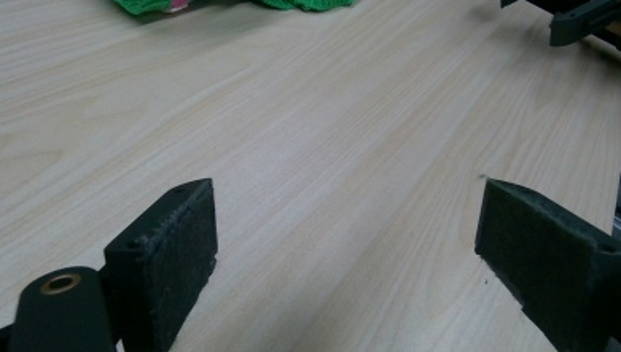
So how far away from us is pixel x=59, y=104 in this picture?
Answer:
0.171 m.
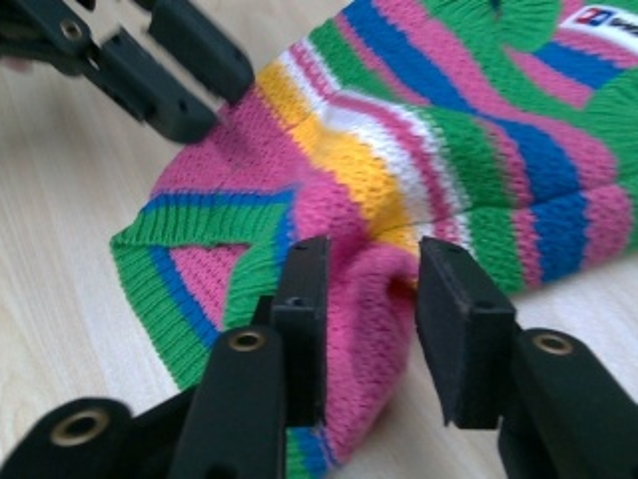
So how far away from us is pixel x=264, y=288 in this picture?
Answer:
0.113 m.
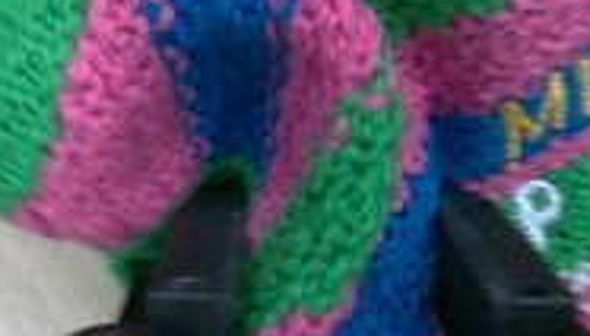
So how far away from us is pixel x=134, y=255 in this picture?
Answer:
0.088 m.
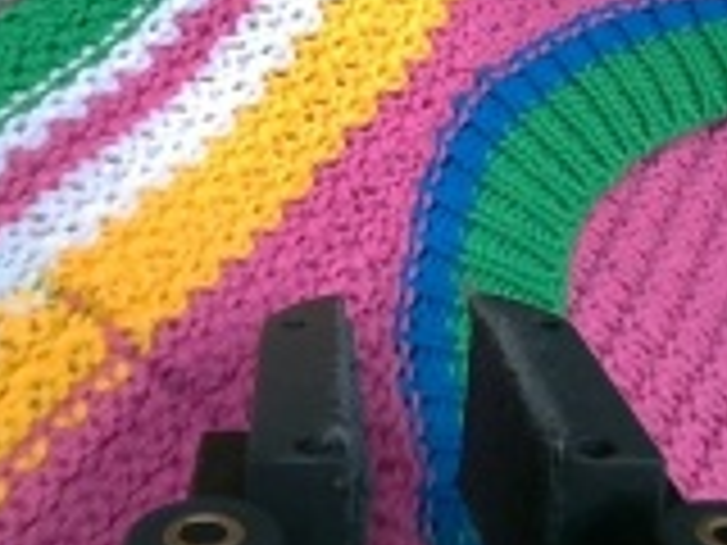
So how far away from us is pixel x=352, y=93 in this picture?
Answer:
0.122 m.
